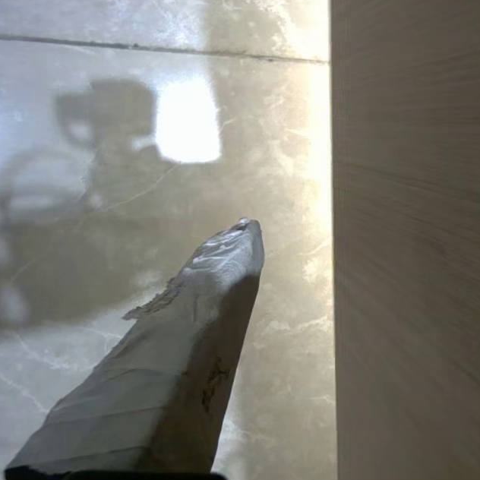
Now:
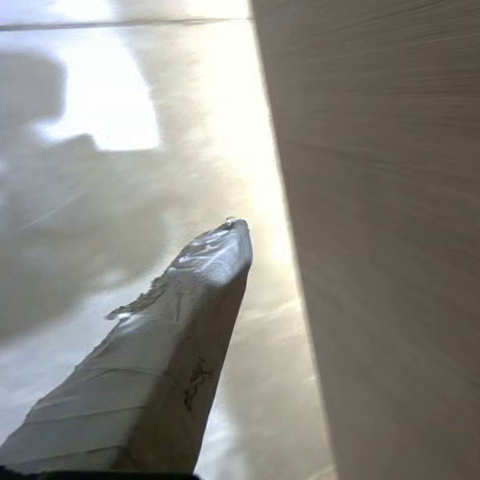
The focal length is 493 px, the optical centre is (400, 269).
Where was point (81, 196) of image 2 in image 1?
[148, 193]
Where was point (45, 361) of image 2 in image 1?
[90, 333]
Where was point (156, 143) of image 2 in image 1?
[219, 158]
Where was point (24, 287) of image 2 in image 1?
[86, 265]
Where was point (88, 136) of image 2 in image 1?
[163, 143]
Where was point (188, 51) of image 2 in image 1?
[261, 82]
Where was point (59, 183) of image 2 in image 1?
[132, 180]
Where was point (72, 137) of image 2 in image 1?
[150, 142]
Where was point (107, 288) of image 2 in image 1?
[154, 278]
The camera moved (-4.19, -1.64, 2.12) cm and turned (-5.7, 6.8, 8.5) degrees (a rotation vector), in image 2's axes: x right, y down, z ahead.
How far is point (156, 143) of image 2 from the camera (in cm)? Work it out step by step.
Same point in image 1: (219, 158)
Lens distortion: small
With the camera's turn undone = (219, 158) rotated by (5.7, -6.8, -8.5) degrees = (124, 133)
Parallax in x = 124 - 156 = -32 px
Pixels from centre = 124 - 400 = -276 px
Depth = (focal length * move right - pixels from centre * move ahead) / parallax = (493 * (-4.19) - (-276) * 2.12) / (-32) = (-2065.67 - (-585.12)) / (-32) = -1480.55 / (-32) = 46.3 cm
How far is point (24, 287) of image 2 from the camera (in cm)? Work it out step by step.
Same point in image 1: (86, 265)
Lens distortion: small
With the camera's turn undone = (86, 265) rotated by (5.7, -6.8, -8.5) degrees = (-4, 269)
Parallax in x = -4 - 24 = -28 px
Pixels from centre = -4 - 400 = -404 px
Depth = (focal length * move right - pixels from centre * move ahead) / parallax = (493 * (-4.19) - (-404) * 2.12) / (-28) = (-2065.67 - (-856.48)) / (-28) = -1209.19 / (-28) = 43.2 cm
